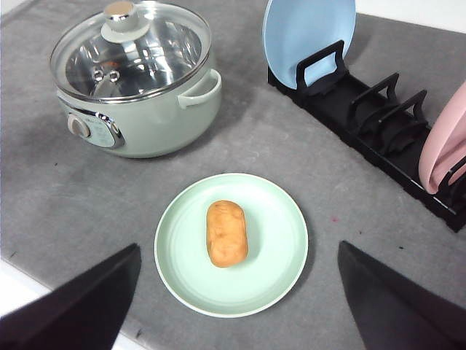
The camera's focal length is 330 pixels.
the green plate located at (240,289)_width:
19.9 centimeters
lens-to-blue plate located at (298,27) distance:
56.3 centimeters
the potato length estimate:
8.4 centimeters
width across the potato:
4.9 centimeters
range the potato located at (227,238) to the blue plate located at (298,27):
38.4 centimeters
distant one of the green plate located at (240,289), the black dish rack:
The black dish rack
